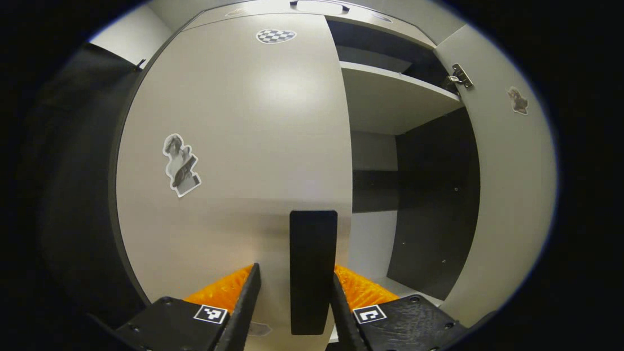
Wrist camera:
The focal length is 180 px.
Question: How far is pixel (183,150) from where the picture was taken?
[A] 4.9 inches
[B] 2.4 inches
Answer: [A] 4.9 inches

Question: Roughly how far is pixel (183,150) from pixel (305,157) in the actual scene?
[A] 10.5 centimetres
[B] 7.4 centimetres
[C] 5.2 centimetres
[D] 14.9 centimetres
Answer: [A] 10.5 centimetres

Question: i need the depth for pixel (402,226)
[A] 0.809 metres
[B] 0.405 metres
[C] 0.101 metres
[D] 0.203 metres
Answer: [B] 0.405 metres

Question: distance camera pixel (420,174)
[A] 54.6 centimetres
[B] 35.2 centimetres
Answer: [B] 35.2 centimetres

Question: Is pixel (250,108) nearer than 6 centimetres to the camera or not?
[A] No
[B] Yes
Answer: [A] No

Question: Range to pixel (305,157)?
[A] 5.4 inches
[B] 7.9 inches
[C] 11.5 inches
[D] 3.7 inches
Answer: [A] 5.4 inches

